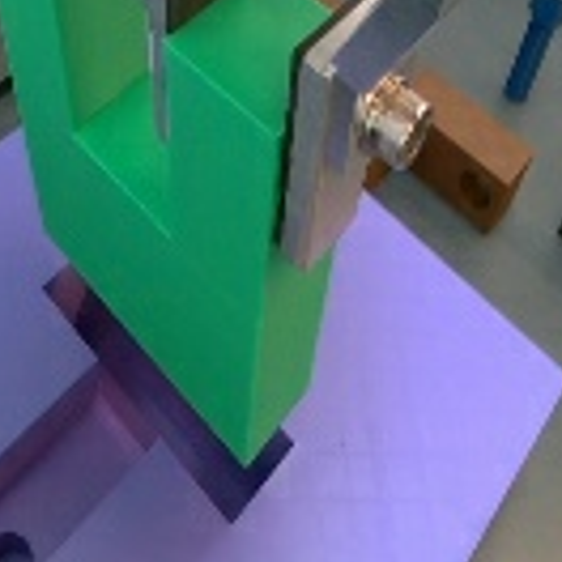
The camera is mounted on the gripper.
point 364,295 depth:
27.7 cm
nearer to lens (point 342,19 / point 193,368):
point 342,19
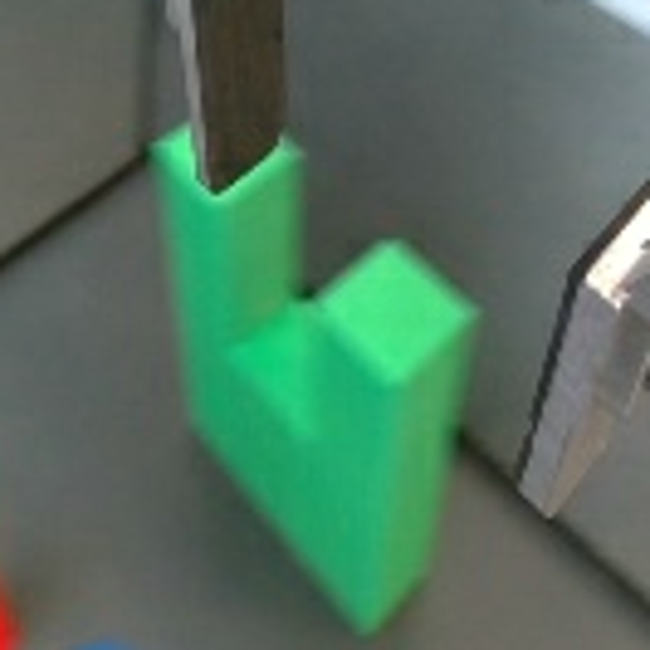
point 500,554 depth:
28.1 cm
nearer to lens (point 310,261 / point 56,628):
point 56,628
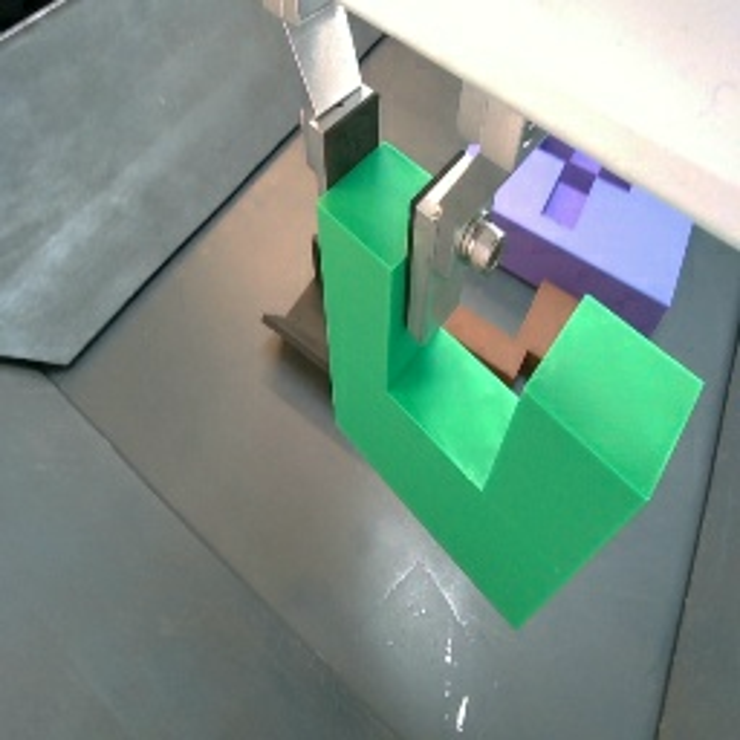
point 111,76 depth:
47.5 cm
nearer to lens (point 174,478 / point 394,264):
point 394,264
